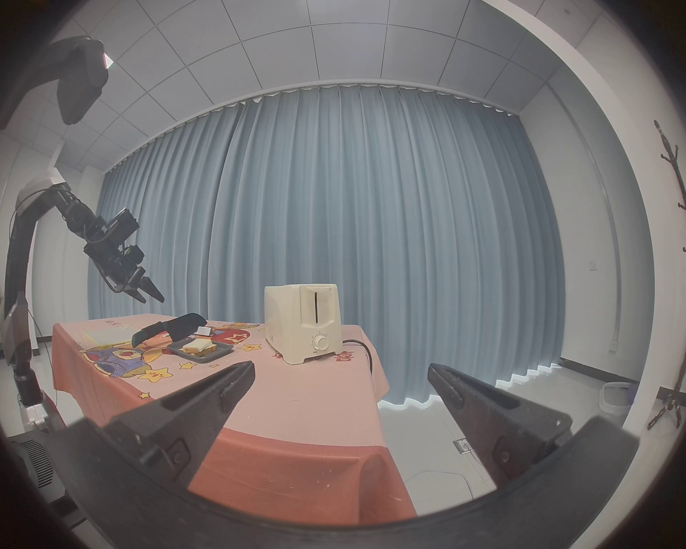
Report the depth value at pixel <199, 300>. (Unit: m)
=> 1.25m
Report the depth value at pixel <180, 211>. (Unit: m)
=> 1.32m
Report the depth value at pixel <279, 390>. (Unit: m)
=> 0.25m
